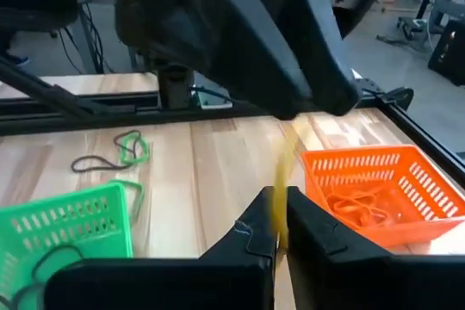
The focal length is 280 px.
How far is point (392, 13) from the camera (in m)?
4.458
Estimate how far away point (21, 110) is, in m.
0.417
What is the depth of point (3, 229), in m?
0.238
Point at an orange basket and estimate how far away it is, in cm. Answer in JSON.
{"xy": [424, 206], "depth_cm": 32.5}
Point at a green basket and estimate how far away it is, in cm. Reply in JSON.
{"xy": [79, 219], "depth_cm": 26.8}
